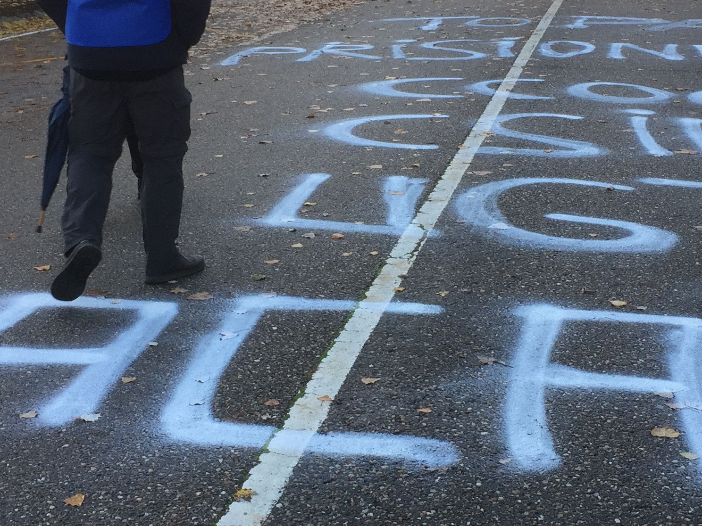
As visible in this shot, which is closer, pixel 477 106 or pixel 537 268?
pixel 537 268

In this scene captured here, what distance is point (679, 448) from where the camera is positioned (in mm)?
3640

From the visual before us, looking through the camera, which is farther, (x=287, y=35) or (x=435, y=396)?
(x=287, y=35)

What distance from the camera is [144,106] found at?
5084 millimetres

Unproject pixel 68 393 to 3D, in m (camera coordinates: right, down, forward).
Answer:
(-0.98, 0.45, 4.19)

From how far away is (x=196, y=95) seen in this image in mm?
10490

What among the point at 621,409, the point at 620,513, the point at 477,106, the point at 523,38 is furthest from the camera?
the point at 523,38

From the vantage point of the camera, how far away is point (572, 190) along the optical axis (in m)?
6.77

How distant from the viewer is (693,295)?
500 centimetres

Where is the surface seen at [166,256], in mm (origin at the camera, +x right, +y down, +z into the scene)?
(-813, -31, 5313)

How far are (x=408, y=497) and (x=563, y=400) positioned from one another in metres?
0.85

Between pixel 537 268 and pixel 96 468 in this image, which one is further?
pixel 537 268

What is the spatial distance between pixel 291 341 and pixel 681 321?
155 centimetres

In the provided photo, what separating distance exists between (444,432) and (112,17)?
2281mm

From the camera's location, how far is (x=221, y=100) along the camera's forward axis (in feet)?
33.4

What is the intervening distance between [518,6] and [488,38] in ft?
13.3

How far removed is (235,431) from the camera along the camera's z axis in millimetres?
3849

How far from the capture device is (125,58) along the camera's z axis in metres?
4.95

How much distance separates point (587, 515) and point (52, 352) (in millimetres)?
2235

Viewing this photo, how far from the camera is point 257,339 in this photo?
4.61 m

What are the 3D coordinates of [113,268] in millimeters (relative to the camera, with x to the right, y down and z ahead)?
(-1092, 24, 5569)

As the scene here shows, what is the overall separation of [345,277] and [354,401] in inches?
53.0

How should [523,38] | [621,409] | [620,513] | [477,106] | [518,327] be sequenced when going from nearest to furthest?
[620,513] < [621,409] < [518,327] < [477,106] < [523,38]
